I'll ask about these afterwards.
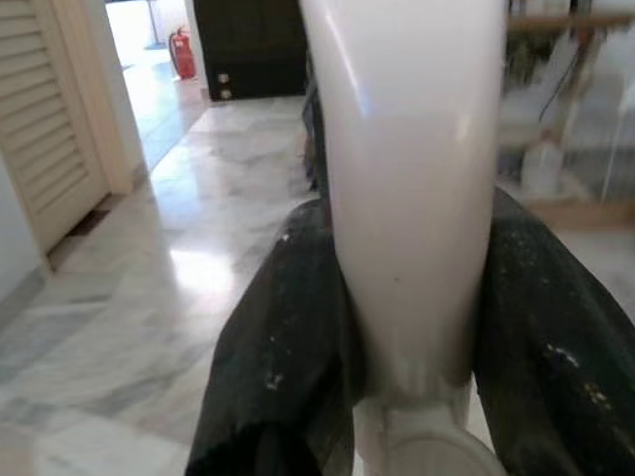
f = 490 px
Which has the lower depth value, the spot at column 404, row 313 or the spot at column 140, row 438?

the spot at column 404, row 313

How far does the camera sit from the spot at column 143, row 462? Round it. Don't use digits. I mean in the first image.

ninety-six centimetres

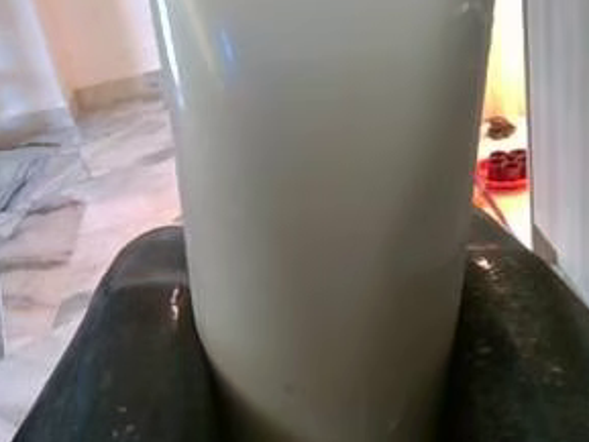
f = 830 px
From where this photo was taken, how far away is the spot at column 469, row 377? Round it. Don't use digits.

seven centimetres

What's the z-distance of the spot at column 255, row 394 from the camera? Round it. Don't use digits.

six centimetres

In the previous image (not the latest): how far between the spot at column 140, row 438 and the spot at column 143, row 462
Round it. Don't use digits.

five centimetres

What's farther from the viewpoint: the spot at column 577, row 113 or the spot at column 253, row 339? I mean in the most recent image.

the spot at column 577, row 113

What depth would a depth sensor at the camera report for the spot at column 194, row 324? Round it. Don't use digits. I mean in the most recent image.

seven centimetres

